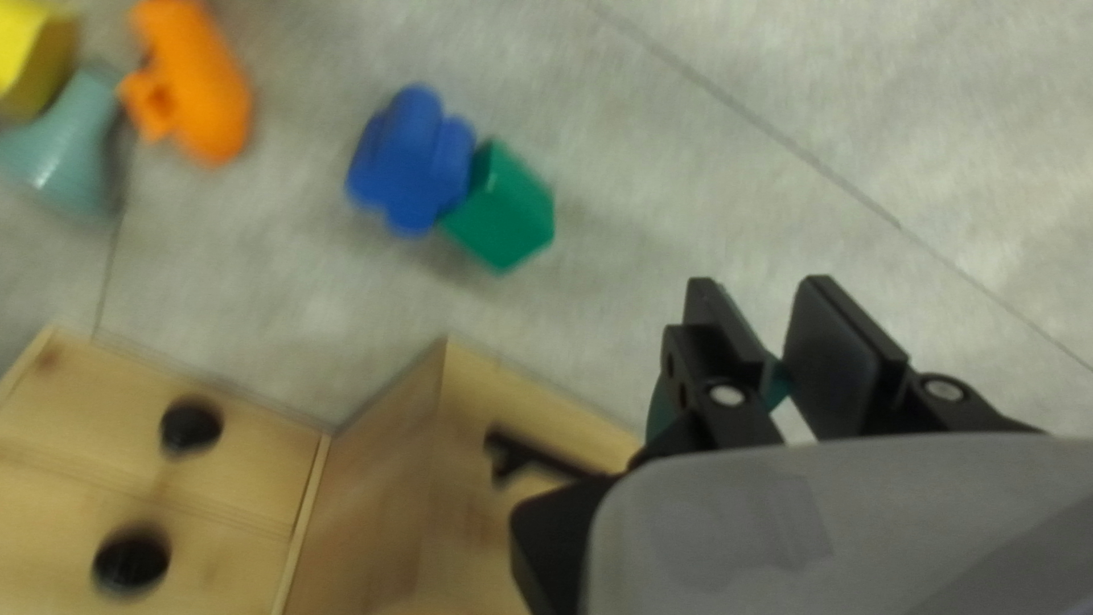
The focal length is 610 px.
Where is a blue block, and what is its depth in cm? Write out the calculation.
Pixel: (407, 180)
Endpoints: (372, 206), (457, 117)
Size in the image = √((457 - 372)² + (206 - 117)²) = 123 px
True size ≈ 4.9 cm
Distance from the camera = focal length · true size / size in the image = 610 · 4.9 / 123 = 24.3 cm
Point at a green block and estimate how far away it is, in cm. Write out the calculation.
Pixel: (502, 221)
Endpoints: (465, 247), (534, 175)
Size in the image = √((534 - 465)² + (247 - 175)²) = 100 px
True size ≈ 4.2 cm
Distance from the camera = focal length · true size / size in the image = 610 · 4.2 / 100 = 25.6 cm
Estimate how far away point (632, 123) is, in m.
0.247
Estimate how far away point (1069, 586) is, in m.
0.064
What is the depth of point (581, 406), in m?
0.392
